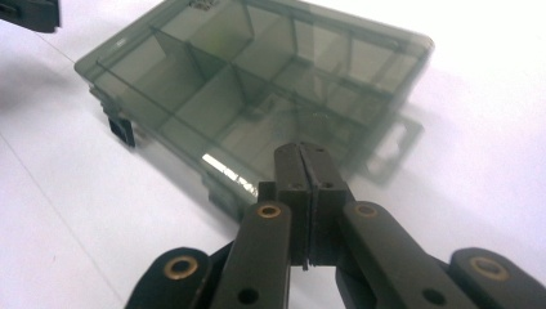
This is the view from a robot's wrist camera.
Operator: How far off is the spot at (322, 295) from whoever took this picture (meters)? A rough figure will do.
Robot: 0.14 meters.
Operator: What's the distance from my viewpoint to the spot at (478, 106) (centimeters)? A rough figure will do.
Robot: 18 centimeters.
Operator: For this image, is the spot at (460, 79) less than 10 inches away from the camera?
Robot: Yes.
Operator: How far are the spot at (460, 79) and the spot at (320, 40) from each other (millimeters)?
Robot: 101 millimeters.
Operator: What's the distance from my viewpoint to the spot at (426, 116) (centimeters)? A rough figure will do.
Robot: 18 centimeters.
